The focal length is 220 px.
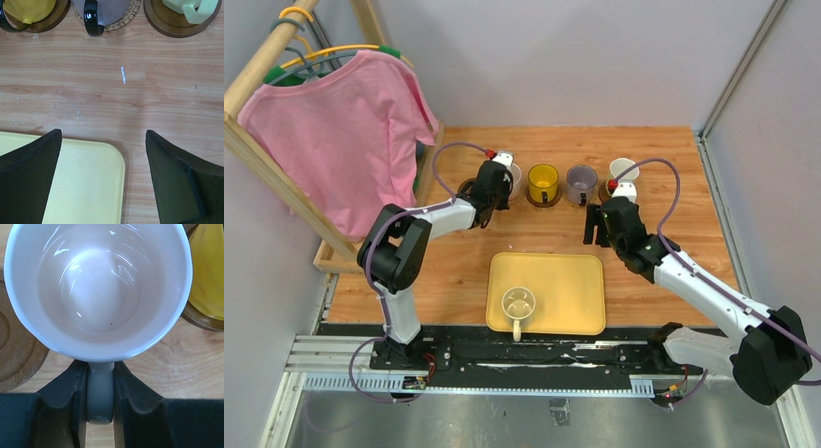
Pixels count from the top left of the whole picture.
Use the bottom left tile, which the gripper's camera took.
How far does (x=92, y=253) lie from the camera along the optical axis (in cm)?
13.3

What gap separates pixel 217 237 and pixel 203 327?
3.77 inches

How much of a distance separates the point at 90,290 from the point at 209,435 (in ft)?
0.377

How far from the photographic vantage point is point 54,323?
0.121 m

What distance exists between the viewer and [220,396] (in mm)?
200

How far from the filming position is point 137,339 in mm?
110

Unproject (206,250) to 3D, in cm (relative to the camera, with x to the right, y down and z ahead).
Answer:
(5.5, -5.0, 13.0)

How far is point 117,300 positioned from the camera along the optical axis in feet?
0.447

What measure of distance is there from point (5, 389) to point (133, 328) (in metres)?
0.128

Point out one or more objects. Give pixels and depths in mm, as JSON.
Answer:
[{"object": "pale pink cup", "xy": [98, 278], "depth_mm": 135}]

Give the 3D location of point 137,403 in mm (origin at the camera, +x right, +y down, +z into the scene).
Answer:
(8, 21, 71)

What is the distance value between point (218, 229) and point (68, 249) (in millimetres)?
81

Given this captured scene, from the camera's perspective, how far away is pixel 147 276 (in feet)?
0.427

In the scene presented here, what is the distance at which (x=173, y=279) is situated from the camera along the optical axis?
0.373 ft

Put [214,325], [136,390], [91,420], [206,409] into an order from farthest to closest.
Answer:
[214,325]
[91,420]
[136,390]
[206,409]

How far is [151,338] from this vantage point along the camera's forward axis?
10.3cm

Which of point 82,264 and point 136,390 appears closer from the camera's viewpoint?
point 136,390

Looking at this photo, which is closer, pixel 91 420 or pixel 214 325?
pixel 91 420
